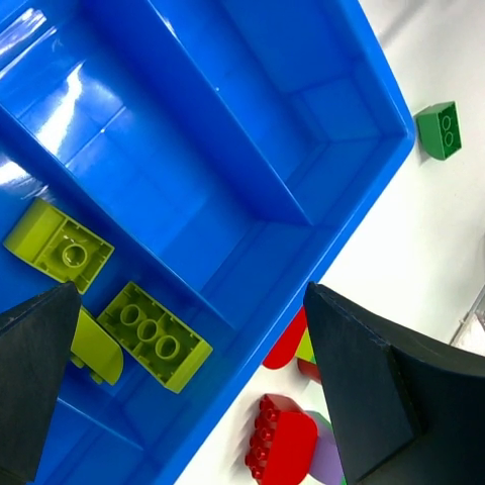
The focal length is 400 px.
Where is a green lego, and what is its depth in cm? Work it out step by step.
Location: (47, 239)
Edge pixels: (19, 220), (97, 273)
Apparent size = √((97 − 19)² + (273 − 220)²) = 94 px
True size ≈ 4.9 cm
Distance from the camera = focal length × true size ÷ apparent size = 400 × 4.9 ÷ 94 = 20.9 cm
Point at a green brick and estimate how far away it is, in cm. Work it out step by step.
Location: (439, 130)
Edge pixels: (434, 105), (443, 159)
Apparent size = √((443 − 434)² + (159 − 105)²) = 55 px
True size ≈ 5.2 cm
Distance from the camera = focal length × true size ÷ apparent size = 400 × 5.2 ÷ 55 = 37.8 cm
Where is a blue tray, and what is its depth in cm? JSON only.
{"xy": [222, 136], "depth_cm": 23.3}
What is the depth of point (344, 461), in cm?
11.1
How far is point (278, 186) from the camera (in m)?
0.238
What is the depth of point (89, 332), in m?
0.213
